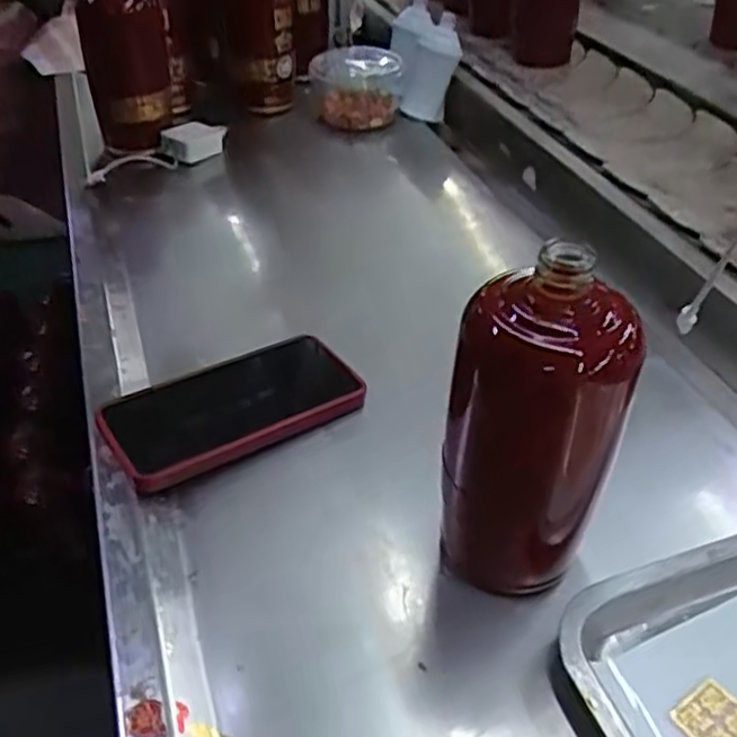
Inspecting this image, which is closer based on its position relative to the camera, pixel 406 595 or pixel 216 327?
pixel 406 595

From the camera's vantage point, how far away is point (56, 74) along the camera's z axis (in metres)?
1.099

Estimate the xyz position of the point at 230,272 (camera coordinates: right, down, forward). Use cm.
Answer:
(-18.6, -13.0, 105.5)

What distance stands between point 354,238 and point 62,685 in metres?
0.772

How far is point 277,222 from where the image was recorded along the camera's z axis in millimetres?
1077

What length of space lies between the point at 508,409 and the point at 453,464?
0.053 metres

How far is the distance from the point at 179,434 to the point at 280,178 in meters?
0.563

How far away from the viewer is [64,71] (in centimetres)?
110.3

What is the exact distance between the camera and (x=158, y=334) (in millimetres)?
1042

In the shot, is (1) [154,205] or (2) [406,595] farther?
(1) [154,205]

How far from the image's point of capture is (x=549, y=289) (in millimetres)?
346

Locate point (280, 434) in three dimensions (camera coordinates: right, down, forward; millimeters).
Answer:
(-57, 43, 509)

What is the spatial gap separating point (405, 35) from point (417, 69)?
59mm

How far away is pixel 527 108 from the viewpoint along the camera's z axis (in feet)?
3.034

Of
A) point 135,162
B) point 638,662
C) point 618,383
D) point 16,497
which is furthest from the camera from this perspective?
point 16,497

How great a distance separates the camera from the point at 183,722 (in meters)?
0.363

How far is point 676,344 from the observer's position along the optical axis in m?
0.668

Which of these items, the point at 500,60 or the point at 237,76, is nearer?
the point at 237,76

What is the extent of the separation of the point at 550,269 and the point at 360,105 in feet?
2.388

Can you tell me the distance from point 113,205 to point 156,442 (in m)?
0.417

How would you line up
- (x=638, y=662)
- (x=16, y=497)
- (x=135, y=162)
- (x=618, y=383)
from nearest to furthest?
(x=618, y=383) → (x=638, y=662) → (x=135, y=162) → (x=16, y=497)

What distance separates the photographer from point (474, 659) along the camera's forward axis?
0.399m

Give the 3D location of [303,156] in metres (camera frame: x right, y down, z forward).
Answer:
(-0.083, -0.273, 1.008)
